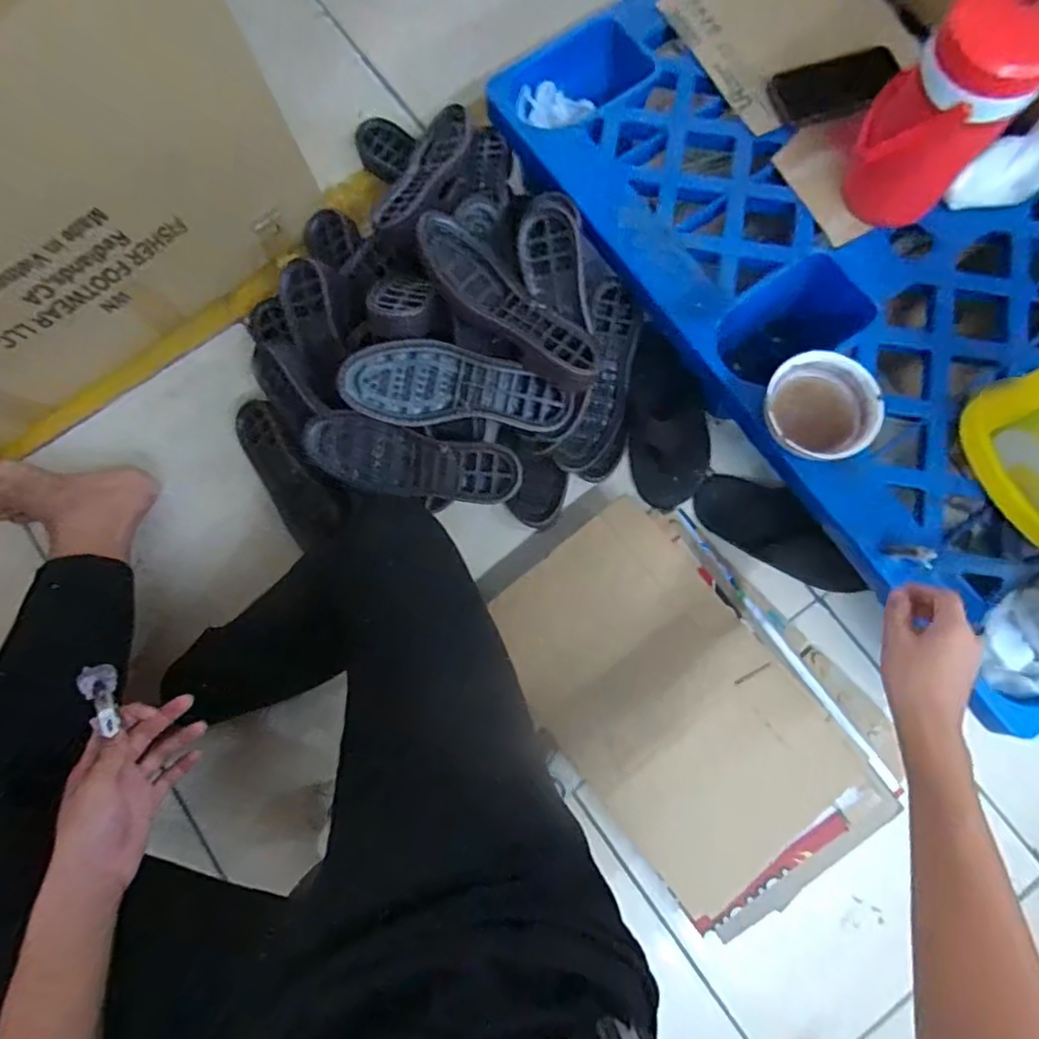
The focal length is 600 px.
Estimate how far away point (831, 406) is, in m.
0.616
